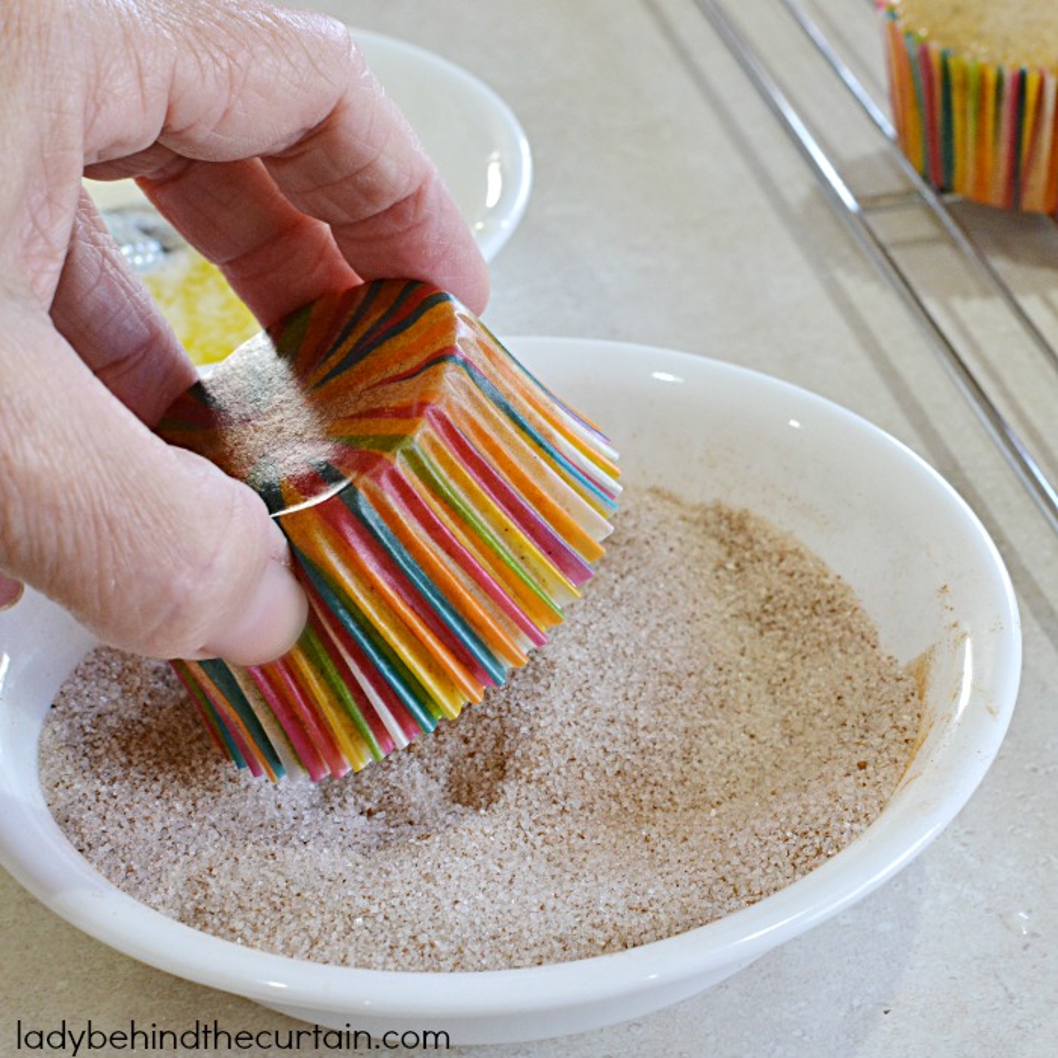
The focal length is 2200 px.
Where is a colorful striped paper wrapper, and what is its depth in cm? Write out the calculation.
Pixel: (395, 520)
Edges: (340, 774), (436, 289)
Size in the image = √((436 − 340)² + (774 − 289)²) = 494 px
Actual size ≈ 5.9 cm
Depth = focal length × actual size / size in the image = 2200 × 5.9 / 494 = 26.3 cm
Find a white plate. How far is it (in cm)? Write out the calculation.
Pixel: (443, 132)
Edges: (89, 180), (528, 141)
Size in the image = √((528 − 89)² + (180 − 141)²) = 441 px
Actual size ≈ 7.8 cm
Depth = focal length × actual size / size in the image = 2200 × 7.8 / 441 = 38.9 cm
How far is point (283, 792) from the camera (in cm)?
27.1
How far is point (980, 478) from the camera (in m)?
0.35
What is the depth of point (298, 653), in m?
0.26
